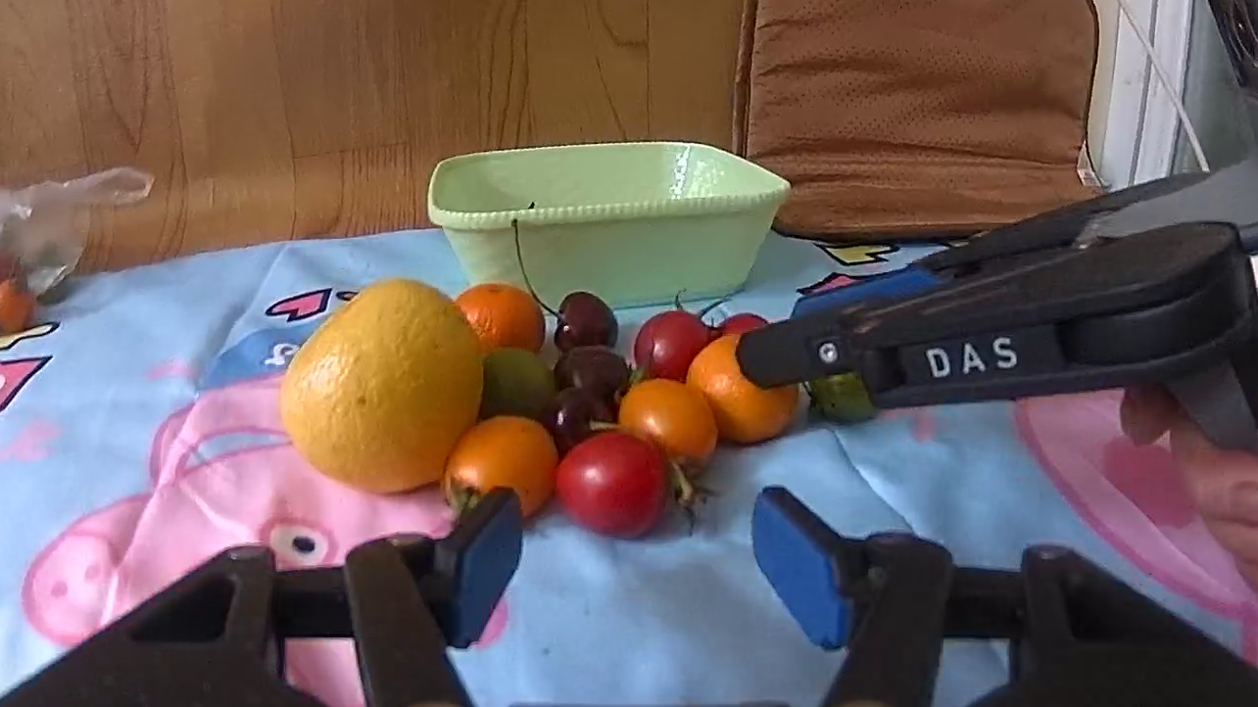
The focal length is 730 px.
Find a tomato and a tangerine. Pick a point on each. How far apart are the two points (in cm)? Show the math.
Tomato: pixel (610, 481), depth ≈ 19.3 cm
Tangerine: pixel (747, 410), depth ≈ 23.1 cm
Offset in the image plane ≈ 4.4 cm
Depth offset = 23.1 - 19.3 = 3.8 cm
Straight-line distance = sqrt(offset in the image plane^2 + depth offset^2) = sqrt(4.4^2 + 3.8^2) = 5.8 cm
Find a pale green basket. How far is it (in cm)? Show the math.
Location: (638, 224)
Opposite edges: (446, 234), (774, 216)
Apparent span = sqrt((774 - 446)^2 + (234 - 216)^2) = 328 px
Physical span ≈ 15.2 cm
Distance = focal length * physical span / apparent span = 730 * 15.2 / 328 = 33.8 cm
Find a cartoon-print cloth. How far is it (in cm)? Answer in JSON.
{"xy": [28, 485], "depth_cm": 19.8}
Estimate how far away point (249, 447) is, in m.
0.232
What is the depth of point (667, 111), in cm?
53.7
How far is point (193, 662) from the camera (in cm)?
5.9
